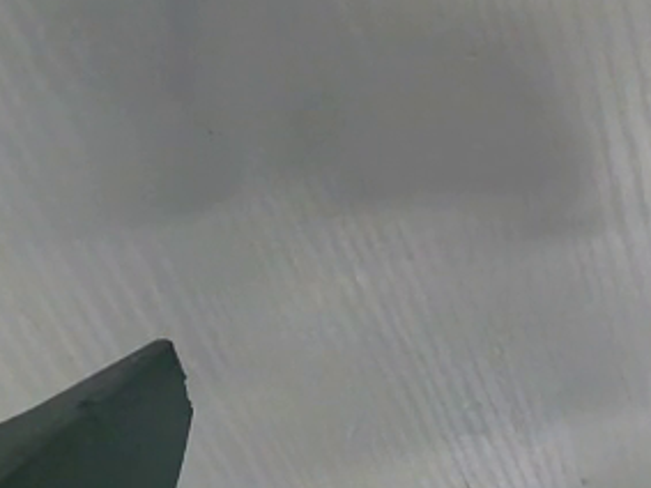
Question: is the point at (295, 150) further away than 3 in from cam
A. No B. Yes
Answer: B. Yes

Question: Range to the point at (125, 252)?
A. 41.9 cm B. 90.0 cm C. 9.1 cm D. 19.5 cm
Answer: D. 19.5 cm

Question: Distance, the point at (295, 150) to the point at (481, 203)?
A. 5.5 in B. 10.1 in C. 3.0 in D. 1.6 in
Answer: D. 1.6 in

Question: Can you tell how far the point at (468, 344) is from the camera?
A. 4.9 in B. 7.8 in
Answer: B. 7.8 in

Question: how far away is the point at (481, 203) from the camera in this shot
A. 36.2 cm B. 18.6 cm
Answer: B. 18.6 cm

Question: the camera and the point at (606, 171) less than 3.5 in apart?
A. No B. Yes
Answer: A. No

